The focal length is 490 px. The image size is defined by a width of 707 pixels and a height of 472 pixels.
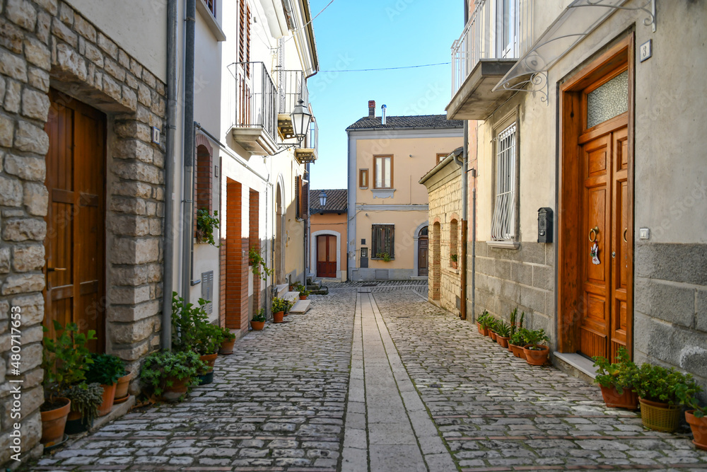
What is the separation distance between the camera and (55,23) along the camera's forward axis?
10.4 ft

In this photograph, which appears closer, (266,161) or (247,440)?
(247,440)

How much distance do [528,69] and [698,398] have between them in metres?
4.42

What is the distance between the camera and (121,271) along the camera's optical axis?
4.26 m

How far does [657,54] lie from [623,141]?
1101mm

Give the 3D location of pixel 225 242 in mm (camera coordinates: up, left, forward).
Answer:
(-100, 2015, 7625)

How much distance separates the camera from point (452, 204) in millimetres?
11789

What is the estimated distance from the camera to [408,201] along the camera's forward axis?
77.9ft

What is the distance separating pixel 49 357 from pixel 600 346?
5113mm

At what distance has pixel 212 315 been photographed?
675 cm

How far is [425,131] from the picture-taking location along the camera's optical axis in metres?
23.8

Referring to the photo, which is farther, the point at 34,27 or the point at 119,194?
the point at 119,194

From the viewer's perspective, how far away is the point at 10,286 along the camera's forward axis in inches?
111

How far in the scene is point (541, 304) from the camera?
244 inches

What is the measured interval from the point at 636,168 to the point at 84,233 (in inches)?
186

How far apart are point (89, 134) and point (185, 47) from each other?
5.92ft

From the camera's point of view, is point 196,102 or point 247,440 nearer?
point 247,440

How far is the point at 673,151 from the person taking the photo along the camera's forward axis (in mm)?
3688

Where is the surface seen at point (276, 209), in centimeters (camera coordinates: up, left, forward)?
(66, 189, 1186)

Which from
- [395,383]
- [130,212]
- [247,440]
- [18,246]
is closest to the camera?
[18,246]

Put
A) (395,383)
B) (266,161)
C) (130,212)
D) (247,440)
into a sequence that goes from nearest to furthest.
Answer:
(247,440), (130,212), (395,383), (266,161)

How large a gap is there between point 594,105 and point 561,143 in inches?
20.6

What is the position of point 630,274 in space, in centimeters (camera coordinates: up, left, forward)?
(-34, -245, 430)
